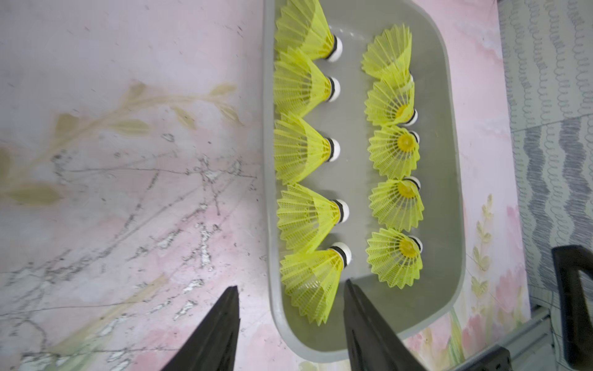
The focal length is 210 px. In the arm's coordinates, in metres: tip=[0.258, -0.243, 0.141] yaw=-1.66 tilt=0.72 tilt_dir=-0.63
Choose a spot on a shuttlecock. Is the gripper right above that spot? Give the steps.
Shuttlecock: pixel (396, 202)
Spot straight below the gripper: (239, 250)
Error right in the image ~ 0.195 m
Error up in the image ~ 0.046 m
Image right, in the arm's axes = (cos(yaw), sin(yaw)) = (cos(-1.66), sin(-1.66)) = (-0.089, -0.996)
Image up, in the arm's axes = (-sin(yaw), cos(yaw)) = (0.996, -0.089)
Move = error right * image right + error up * image up = 0.195 * (-0.089, -0.996) + 0.046 * (0.996, -0.089) = (0.028, -0.198) m
New position = tip + move = (0.258, -0.243) + (0.028, -0.198) = (0.286, -0.441) m
Distance to move = sqrt(0.028**2 + (-0.198)**2) = 0.200 m
Lined up (within 0.02 m)? 0.200 >= 0.02, so no
